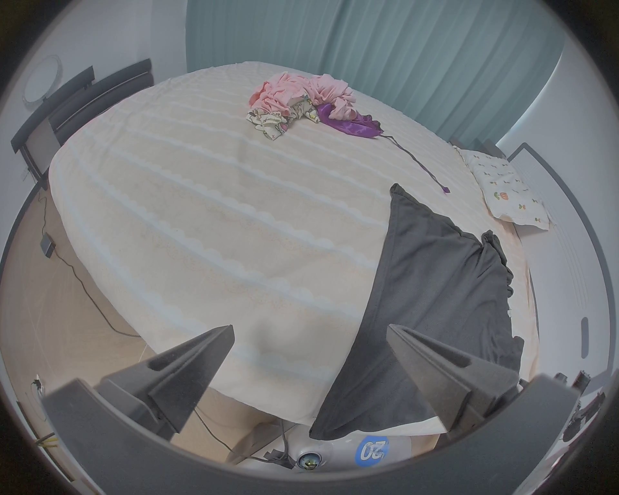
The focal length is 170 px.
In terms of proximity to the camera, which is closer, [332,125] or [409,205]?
[409,205]

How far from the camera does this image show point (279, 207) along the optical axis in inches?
9.13

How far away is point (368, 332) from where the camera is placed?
17.5 centimetres

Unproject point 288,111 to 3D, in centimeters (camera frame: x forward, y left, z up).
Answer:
(31.2, 4.5, 30.5)

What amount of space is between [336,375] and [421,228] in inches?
11.26

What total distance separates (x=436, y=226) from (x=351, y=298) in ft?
0.869

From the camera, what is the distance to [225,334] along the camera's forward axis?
85 millimetres

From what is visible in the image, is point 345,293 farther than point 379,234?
No

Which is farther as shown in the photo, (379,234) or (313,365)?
(379,234)

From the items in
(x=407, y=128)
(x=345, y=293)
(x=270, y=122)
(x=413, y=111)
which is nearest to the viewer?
(x=345, y=293)

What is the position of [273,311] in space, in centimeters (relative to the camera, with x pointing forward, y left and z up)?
(16.9, 3.7, -6.8)

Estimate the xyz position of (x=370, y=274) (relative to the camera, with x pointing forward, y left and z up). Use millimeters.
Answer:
(218, -83, -36)

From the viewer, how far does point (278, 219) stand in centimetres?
22.2

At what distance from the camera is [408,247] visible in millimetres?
251

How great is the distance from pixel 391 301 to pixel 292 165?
0.891 ft

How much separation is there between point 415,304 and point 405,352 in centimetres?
17.8

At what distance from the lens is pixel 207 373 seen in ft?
0.207

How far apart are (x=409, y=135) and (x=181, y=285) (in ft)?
2.986

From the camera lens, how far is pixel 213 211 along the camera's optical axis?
0.668 ft

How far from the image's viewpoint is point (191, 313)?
0.145m

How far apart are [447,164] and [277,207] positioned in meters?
0.797

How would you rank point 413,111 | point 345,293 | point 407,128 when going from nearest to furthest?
point 345,293, point 407,128, point 413,111

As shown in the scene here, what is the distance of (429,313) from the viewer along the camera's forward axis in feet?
0.669
